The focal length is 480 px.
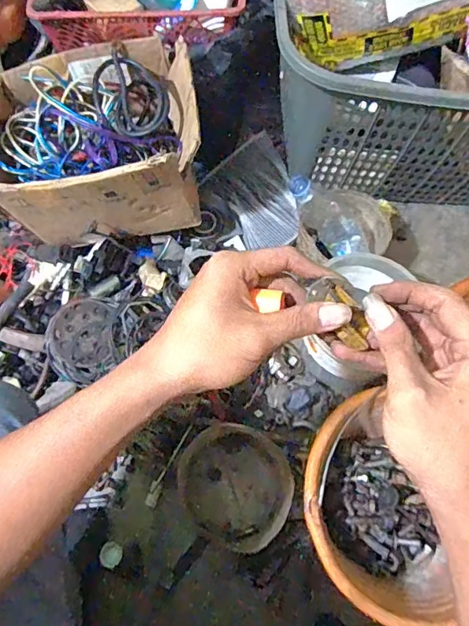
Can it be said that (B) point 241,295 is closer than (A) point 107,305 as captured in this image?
Yes

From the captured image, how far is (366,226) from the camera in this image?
0.820m

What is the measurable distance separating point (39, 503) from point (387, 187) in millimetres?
752

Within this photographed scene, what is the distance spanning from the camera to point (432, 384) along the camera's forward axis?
290mm

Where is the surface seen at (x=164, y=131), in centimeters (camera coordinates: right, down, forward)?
(-10.3, -26.6, 67.3)

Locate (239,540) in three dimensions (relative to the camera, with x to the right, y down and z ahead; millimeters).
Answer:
(5, 313, 720)

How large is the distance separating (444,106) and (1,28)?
696mm

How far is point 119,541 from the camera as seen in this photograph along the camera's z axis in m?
0.717

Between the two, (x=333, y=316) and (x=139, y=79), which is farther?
(x=139, y=79)

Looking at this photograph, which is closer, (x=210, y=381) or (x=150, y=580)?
(x=210, y=381)

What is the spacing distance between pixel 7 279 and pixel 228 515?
1.657ft

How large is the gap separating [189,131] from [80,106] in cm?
18.9

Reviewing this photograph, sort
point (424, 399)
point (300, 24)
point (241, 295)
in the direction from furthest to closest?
point (300, 24), point (241, 295), point (424, 399)

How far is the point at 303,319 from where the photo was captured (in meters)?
0.312

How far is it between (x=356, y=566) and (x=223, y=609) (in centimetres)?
18.9

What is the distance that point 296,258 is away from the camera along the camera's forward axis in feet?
1.077

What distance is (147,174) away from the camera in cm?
62.4

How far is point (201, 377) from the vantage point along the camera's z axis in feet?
1.005

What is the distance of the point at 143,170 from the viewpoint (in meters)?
0.612

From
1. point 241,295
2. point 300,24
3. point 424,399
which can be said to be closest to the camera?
point 424,399

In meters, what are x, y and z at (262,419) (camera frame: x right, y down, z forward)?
(0.041, 0.158, 0.761)

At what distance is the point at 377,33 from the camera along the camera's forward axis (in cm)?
65.8

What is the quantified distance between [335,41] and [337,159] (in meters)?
0.181
